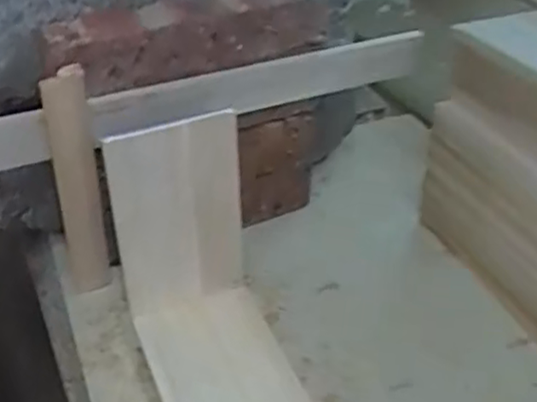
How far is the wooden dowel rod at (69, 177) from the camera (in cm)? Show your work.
Endpoints: (60, 69), (90, 291)
Actual size ≈ 16.0 cm
Size in the image = sqrt((90 - 60)^2 + (291 - 69)^2) = 224 px
Focal length ≈ 680 px
Depth = focal length * actual size / size in the image = 680 * 16.0 / 224 = 48.6 cm
